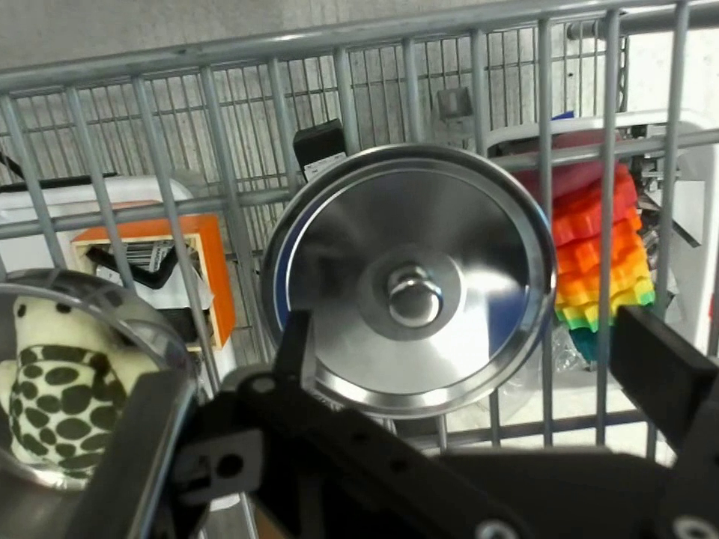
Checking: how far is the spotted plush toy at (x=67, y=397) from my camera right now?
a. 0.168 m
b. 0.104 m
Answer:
a
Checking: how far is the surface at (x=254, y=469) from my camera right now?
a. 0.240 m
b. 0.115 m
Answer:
b
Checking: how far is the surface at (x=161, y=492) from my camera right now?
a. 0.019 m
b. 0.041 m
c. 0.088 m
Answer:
c
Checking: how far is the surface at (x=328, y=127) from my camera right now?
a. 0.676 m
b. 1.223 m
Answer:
a
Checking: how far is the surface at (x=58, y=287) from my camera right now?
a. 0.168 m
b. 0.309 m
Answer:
a
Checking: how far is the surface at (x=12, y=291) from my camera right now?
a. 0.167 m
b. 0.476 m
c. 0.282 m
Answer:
a
